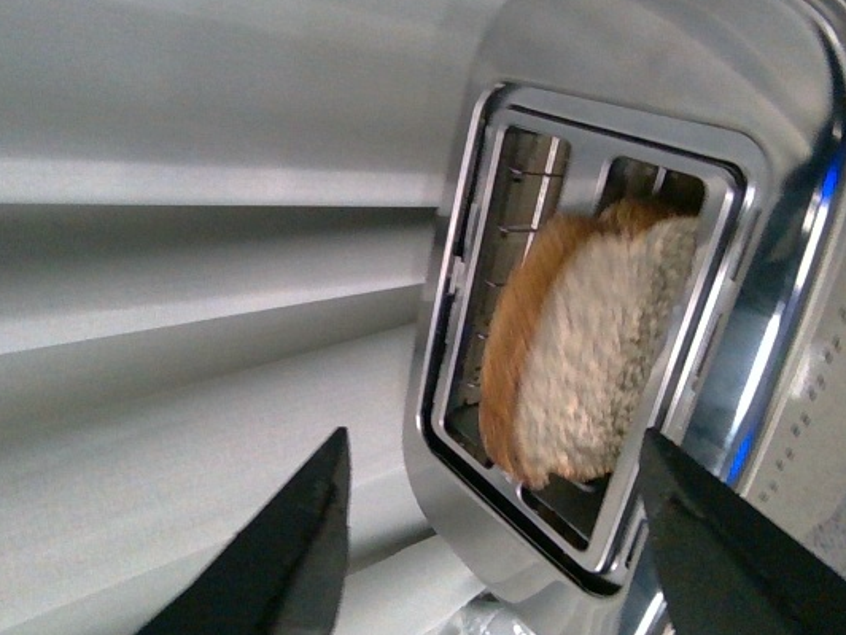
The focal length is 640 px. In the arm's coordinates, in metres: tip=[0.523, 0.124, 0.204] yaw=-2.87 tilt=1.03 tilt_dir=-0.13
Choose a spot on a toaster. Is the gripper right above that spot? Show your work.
Toaster: at (780, 229)
Where the gripper would land: (826, 353)
Error right in the picture ≈ -0.015 m
Error up in the picture ≈ 0.030 m
Picture right, in the arm's axes = (cos(yaw), sin(yaw)) = (cos(-2.87), sin(-2.87)) = (-0.963, -0.268)
Picture up, in the arm's axes = (-sin(yaw), cos(yaw)) = (0.268, -0.963)
Move = error right × picture right + error up × picture up = -0.015 × (-0.963, -0.268) + 0.030 × (0.268, -0.963) = (0.022, -0.025) m
Goal = tip + move = (0.523, 0.124) + (0.022, -0.025) = (0.545, 0.099) m
Length of the move = √(0.022² + (-0.025)²) = 0.033 m
Lined up (within 0.02 m)? 0.033 ≥ 0.02, so no
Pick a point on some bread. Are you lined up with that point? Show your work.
Bread: at (587, 344)
Where the gripper would land: (826, 353)
Error right in the picture ≈ -0.062 m
Error up in the picture ≈ -0.009 m
Picture right, in the arm's axes = (cos(yaw), sin(yaw)) = (cos(-2.87), sin(-2.87)) = (-0.963, -0.268)
Picture up, in the arm's axes = (-sin(yaw), cos(yaw)) = (0.268, -0.963)
Move = error right × picture right + error up × picture up = -0.062 × (-0.963, -0.268) + (-0.009) × (0.268, -0.963) = (0.057, 0.025) m
Goal = tip + move = (0.523, 0.124) + (0.057, 0.025) = (0.580, 0.149) m
Length of the move = √(0.057² + 0.025²) = 0.062 m
Lined up (within 0.02 m)? 0.062 ≥ 0.02, so no
